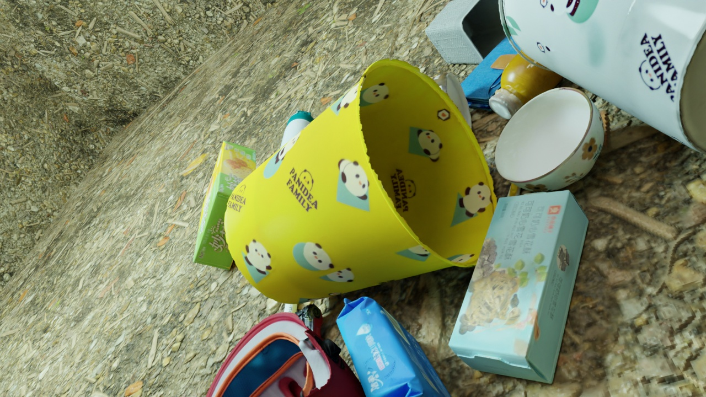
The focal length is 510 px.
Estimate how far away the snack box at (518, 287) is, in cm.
46.4
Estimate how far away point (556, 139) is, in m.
0.501
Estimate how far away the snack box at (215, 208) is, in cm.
95.3
